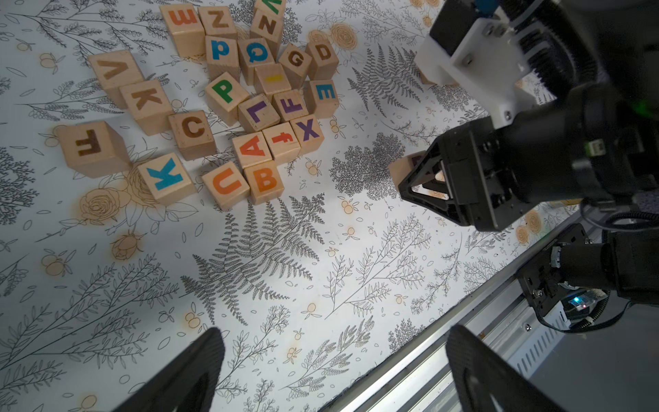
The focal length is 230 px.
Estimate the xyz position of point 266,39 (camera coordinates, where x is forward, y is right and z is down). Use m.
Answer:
(0.252, -0.072, -0.168)

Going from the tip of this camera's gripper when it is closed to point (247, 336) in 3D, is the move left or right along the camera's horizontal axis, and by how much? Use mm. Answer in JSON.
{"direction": "left", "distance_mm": 80}

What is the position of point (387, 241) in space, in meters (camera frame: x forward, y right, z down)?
(0.288, 0.068, 0.044)

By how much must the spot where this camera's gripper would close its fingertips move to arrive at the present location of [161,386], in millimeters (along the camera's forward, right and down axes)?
(-27, -50, -1)

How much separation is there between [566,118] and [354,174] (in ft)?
0.636

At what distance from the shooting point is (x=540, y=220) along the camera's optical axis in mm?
400

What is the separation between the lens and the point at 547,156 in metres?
0.131

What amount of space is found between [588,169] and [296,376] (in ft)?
0.857

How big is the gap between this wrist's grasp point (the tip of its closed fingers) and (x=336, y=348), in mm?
173

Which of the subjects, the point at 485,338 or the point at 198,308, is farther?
the point at 485,338

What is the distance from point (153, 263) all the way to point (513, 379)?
0.249 meters

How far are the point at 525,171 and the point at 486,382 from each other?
0.123m

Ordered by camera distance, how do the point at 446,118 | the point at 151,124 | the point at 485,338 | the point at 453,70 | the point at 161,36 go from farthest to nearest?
the point at 446,118
the point at 485,338
the point at 161,36
the point at 151,124
the point at 453,70

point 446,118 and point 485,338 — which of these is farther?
point 446,118

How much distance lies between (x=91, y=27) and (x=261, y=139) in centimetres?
18.8

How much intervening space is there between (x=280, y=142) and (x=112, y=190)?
0.497 feet

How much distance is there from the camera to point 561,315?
361 millimetres

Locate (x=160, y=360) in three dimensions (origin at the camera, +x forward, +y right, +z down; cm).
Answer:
(19.2, -14.3, 12.1)

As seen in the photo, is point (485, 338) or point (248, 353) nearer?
point (248, 353)

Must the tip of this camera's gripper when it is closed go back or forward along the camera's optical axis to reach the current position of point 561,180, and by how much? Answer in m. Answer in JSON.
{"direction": "forward", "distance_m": 0.034}

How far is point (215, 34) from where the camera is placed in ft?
0.757

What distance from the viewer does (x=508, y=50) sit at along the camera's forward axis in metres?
0.155

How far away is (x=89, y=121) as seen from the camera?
0.676 feet

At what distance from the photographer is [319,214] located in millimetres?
264

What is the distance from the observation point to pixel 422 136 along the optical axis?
34.2cm

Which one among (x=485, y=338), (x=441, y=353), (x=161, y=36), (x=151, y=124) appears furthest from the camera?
(x=485, y=338)

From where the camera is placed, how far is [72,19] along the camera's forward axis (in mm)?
216
